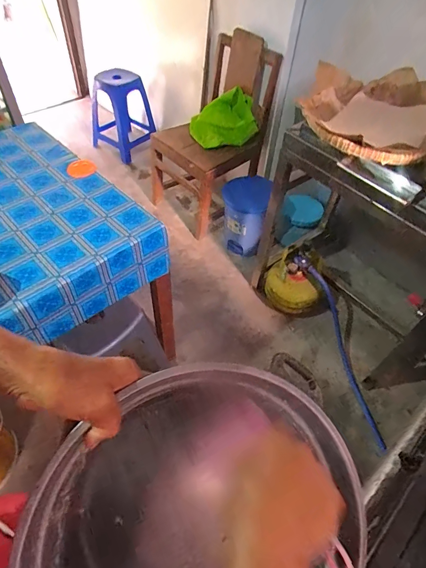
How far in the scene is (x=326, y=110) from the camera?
3.582ft

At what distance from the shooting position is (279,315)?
5.317 ft

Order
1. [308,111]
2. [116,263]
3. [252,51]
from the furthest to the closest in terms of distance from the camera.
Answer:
[252,51] > [308,111] > [116,263]

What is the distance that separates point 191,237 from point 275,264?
1.597ft

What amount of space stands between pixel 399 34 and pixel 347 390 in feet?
4.684

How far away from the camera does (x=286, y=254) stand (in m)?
1.552

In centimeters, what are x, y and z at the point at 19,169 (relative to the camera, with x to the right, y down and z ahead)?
(-55.7, -32.9, 100.5)

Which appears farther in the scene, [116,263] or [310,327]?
[310,327]

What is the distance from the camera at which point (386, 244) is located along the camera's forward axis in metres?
1.845

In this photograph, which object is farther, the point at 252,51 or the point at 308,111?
the point at 252,51

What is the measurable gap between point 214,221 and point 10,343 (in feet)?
5.564

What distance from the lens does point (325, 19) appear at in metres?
1.383

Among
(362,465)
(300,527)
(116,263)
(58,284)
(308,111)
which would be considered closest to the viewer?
(300,527)

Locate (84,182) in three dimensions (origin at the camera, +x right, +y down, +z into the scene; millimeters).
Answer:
(-357, -281, 971)

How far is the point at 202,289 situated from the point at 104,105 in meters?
1.462

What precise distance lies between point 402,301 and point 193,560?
1829 mm

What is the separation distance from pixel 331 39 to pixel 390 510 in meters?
1.616

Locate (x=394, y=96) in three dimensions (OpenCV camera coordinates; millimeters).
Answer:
(592, -612, 1142)

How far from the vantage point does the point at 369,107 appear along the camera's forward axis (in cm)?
114.4

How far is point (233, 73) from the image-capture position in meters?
1.581

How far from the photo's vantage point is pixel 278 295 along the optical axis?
1.561 meters

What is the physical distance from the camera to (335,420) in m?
1.380
